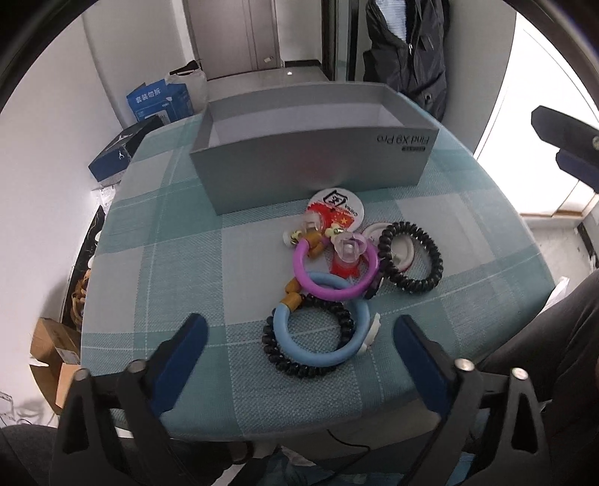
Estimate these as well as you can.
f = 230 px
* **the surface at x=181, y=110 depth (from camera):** 101 centimetres.
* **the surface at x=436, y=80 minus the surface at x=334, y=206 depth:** 16 centimetres.
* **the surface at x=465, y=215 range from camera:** 17 centimetres.
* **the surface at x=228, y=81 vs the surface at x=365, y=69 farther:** The surface at x=228, y=81.
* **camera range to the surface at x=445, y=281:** 14 centimetres.
